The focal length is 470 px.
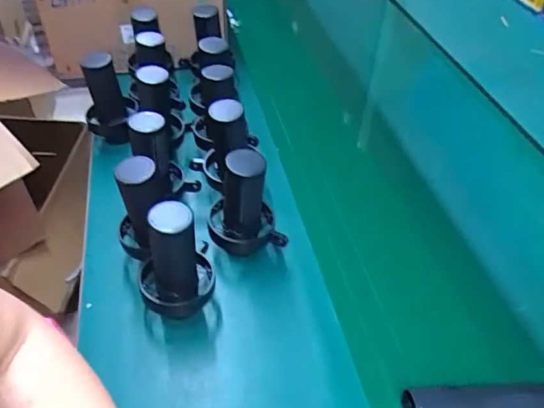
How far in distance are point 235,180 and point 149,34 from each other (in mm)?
432

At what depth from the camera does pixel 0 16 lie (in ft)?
5.36

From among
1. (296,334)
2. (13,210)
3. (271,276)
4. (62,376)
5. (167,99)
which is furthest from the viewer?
(13,210)

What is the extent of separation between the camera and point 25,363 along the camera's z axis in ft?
0.96

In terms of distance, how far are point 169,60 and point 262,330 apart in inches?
25.41

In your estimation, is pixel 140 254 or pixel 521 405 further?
pixel 140 254

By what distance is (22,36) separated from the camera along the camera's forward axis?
1.70m

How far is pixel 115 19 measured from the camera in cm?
97.1

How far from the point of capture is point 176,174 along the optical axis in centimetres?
76.4

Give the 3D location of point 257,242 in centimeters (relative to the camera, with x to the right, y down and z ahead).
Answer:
(-2.4, 5.6, 68.8)

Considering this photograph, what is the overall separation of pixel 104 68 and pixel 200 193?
0.27m

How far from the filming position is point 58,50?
1017mm

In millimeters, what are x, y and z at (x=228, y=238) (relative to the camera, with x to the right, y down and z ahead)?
(-64, 49, 663)

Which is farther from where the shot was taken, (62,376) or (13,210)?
(13,210)

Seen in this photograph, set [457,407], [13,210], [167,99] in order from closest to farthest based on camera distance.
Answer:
[457,407] → [167,99] → [13,210]

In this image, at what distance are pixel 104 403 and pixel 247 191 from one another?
35.6 centimetres

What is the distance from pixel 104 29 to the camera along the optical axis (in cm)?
98.5

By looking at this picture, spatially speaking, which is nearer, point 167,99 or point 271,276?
point 271,276

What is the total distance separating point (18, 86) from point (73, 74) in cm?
26.9

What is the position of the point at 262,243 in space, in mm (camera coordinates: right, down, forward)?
(-16, 57, 689)

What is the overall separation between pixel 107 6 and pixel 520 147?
4.585 feet

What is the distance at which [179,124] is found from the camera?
863 millimetres

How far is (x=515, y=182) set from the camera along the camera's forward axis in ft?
5.73
